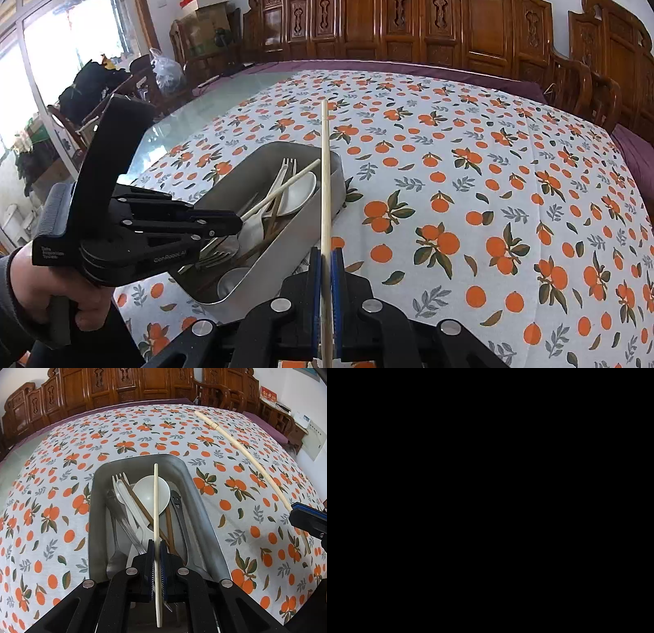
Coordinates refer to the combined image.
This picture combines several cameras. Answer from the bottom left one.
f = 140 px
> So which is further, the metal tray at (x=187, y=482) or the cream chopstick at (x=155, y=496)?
the metal tray
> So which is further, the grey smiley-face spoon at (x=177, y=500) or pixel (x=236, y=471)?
pixel (x=236, y=471)
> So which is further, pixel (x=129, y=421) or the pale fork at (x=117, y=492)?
pixel (x=129, y=421)
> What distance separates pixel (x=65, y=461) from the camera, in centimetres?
27.9 centimetres
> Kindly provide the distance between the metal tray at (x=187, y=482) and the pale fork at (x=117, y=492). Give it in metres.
0.099 metres
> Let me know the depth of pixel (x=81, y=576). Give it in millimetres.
137 millimetres
